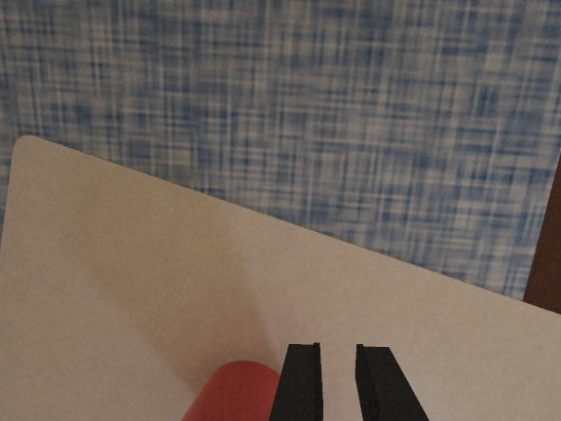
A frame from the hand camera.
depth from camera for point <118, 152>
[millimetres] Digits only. 226
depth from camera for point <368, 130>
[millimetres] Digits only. 210
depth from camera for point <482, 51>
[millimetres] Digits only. 194
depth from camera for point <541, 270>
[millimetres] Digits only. 1053
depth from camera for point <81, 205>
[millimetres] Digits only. 236
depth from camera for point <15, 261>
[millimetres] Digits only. 250
